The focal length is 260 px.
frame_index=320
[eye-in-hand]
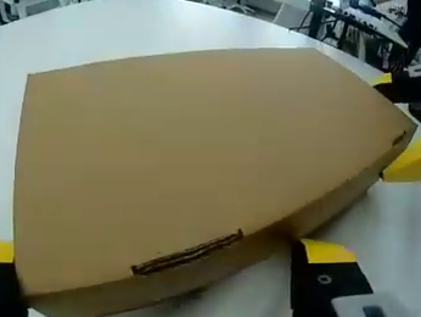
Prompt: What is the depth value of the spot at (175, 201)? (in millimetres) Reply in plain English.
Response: The depth is 96 millimeters.

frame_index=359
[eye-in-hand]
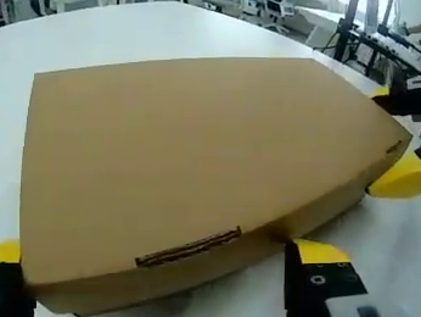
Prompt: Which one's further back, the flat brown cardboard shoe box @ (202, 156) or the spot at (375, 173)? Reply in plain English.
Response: The spot at (375, 173) is the farther one.

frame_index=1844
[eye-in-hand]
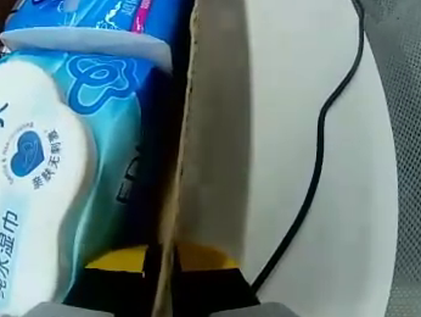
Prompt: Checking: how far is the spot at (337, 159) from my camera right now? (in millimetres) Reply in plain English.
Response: Close to 143 millimeters.

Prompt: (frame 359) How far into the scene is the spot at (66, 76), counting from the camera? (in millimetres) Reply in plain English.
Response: It's 145 millimeters away.

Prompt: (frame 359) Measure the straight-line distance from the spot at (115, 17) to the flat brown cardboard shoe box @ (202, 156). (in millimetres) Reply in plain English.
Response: I'd say 685 millimeters.

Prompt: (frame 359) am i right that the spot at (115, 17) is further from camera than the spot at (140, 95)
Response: yes

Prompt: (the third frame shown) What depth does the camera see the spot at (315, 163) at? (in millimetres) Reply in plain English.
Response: I'd estimate 140 millimeters.

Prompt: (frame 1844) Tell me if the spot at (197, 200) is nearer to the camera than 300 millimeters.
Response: yes

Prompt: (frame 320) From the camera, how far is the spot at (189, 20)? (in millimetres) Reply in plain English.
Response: 588 millimeters.

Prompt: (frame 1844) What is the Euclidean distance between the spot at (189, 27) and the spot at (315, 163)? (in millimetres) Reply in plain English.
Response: Approximately 100 millimeters.

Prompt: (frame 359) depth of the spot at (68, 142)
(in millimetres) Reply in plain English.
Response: Somewhere near 106 millimeters.

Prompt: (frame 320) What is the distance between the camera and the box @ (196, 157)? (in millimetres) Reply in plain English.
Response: I'd estimate 114 millimeters.

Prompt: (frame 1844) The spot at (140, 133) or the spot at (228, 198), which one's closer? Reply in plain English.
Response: The spot at (140, 133) is the nearer one.

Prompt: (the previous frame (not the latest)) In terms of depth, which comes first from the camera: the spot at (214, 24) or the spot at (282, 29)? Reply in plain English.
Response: The spot at (214, 24) sits closer.

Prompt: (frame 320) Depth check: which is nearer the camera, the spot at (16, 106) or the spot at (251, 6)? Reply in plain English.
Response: the spot at (16, 106)

